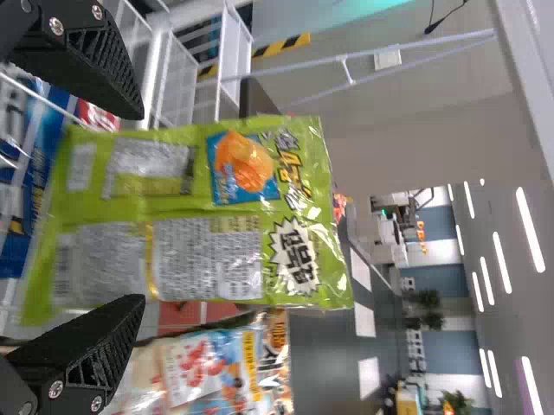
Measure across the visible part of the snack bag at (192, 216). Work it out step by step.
Actual size: about 21.7 cm
Edges: (44, 224), (332, 210)
Size in pixels = sqrt((332 - 44)^2 + (224 - 210)^2) = 288 px
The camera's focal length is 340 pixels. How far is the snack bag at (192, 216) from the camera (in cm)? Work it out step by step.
Distance = focal length * actual size / size in pixels = 340 * 21.7 / 288 = 25.6 cm
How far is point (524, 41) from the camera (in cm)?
23.1
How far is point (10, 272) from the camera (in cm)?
27.5
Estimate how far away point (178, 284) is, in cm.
23.0
